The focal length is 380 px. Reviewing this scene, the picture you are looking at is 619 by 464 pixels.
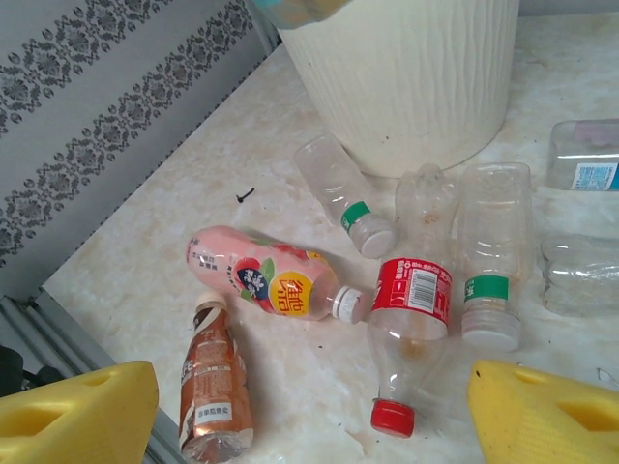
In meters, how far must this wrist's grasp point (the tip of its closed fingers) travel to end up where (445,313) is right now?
0.226

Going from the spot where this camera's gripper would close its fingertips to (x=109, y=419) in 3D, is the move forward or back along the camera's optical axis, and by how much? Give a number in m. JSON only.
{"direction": "back", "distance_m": 0.020}

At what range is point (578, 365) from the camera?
279 mm

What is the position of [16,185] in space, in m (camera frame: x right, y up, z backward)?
(-0.444, 0.077, -0.571)

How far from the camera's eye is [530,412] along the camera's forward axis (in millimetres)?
69

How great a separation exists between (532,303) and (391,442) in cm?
16.3

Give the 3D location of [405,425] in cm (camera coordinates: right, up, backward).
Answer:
(6.6, -13.0, -25.9)

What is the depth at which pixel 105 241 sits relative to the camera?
1.934 ft

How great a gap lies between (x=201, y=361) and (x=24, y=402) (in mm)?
272

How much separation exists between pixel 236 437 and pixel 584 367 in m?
0.267

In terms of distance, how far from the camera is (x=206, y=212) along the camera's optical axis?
0.544 metres

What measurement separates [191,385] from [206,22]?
69.8cm

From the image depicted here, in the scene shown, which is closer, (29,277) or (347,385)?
(347,385)

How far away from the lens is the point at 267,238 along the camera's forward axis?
470 millimetres

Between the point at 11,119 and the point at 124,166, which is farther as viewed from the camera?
the point at 124,166

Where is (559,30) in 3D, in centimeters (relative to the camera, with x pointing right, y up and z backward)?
(34.0, 28.1, -51.3)

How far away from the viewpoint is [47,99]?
57.2 cm

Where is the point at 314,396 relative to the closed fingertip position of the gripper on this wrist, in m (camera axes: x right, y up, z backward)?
(0.004, -0.106, -0.239)

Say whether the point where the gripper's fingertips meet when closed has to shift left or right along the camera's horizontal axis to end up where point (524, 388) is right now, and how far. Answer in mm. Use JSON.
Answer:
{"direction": "right", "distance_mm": 42}

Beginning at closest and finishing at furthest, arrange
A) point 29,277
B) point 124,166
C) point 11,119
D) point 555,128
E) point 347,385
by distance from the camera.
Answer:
point 347,385 < point 555,128 < point 11,119 < point 29,277 < point 124,166

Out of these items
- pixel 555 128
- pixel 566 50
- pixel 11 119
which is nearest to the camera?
pixel 555 128

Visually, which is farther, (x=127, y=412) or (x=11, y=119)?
(x=11, y=119)

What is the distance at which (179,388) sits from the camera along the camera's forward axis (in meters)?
0.385

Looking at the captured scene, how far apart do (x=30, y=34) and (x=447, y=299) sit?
0.653m

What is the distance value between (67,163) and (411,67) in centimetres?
56.5

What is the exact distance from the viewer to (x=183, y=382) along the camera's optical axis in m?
0.325

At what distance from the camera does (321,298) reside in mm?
338
